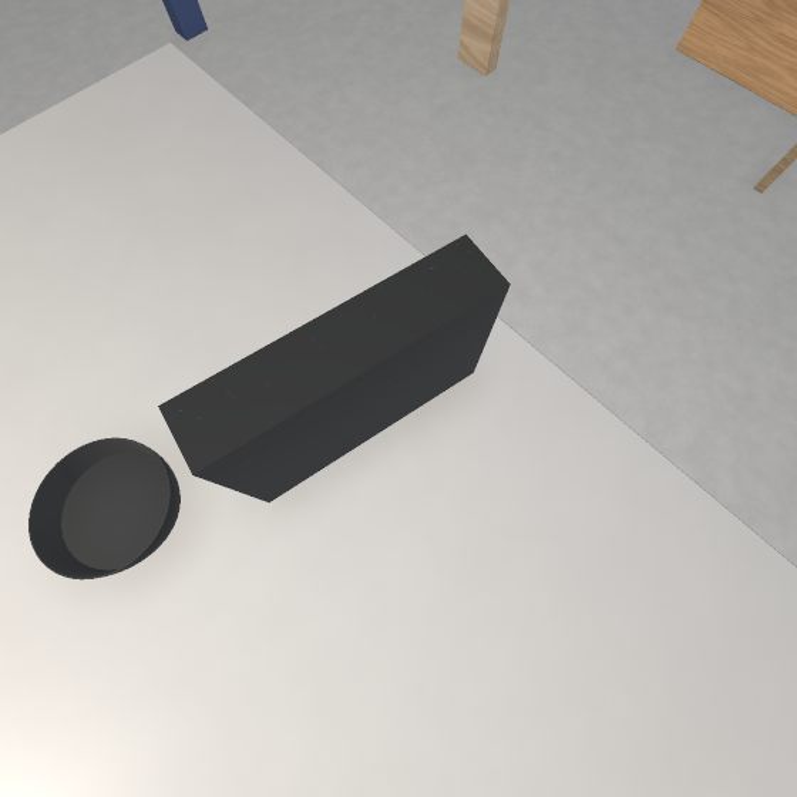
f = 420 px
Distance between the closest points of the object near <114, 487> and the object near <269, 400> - 55 mm
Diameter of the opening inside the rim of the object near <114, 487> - 112 mm
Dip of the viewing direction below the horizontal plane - 70 degrees
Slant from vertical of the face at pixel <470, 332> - 0 degrees
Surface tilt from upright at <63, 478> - 11 degrees
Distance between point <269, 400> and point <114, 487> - 233 mm
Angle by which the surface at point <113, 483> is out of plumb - 90 degrees
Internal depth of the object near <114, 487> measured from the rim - 27 mm
